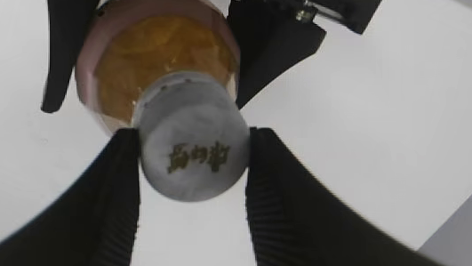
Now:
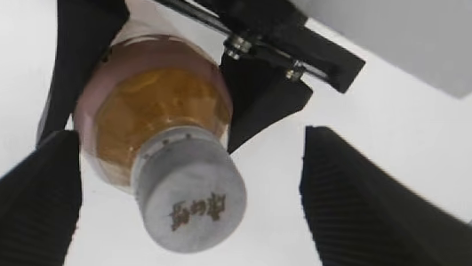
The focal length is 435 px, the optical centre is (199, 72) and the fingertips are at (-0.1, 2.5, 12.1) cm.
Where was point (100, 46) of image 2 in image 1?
out of view
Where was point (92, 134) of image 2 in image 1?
[93, 90]
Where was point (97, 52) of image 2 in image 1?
[91, 5]
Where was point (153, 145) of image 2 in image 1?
[152, 91]
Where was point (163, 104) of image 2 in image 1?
[161, 51]
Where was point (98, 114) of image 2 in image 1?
[97, 68]
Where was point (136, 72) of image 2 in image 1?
[132, 22]
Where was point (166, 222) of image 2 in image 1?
[163, 163]
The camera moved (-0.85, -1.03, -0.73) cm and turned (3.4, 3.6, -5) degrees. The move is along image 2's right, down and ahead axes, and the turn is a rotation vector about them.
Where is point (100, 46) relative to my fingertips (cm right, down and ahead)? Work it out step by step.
Match in image 1: out of view, so can't triangulate
Estimated depth ≈ 14.9 cm
Right of the camera = (x − centre x) × depth / focal length = (100 − 199) × 14.9 / 435 = -3.4 cm
Down from the camera = (y − centre y) × depth / focal length = (46 − 72) × 14.9 / 435 = -0.9 cm
From the fingertips = (right, down, depth) − fingertips = (-3.4, -0.9, 14.9) − (-0.1, 2.5, 12.1) = (-3.3, -3.4, 2.8) cm
If I closed now, would that point be between the fingertips? no
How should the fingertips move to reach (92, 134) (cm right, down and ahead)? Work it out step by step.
Match in image 1: (93, 90)
Lens distortion: small
With the camera's turn undone = (93, 90) rotated by (-3.4, -3.6, 5) degrees = (61, 106)
Shift in x = 61 − 92 = -31 px
Pixels from centre = 61 − 199 = -138 px
Depth = (focal length × move right − pixels from centre × move ahead) / shift = (435 × (-0.85) − (-138) × (-0.73)) / (-31) = (-369.75 − 100.74) / (-31) = -470.49 / (-31) = 15.2 cm
Right of the camera = (x − centre x) × depth / focal length = (92 − 199) × 15.2 / 435 = -3.7 cm
Down from the camera = (y − centre y) × depth / focal length = (134 − 72) × 15.2 / 435 = 2.2 cm
From the fingertips = (right, down, depth) − fingertips = (-3.7, 2.2, 15.2) − (-0.1, 2.5, 12.1) = (-3.6, -0.3, 3.1) cm
If I closed now, would that point be between the fingertips? no
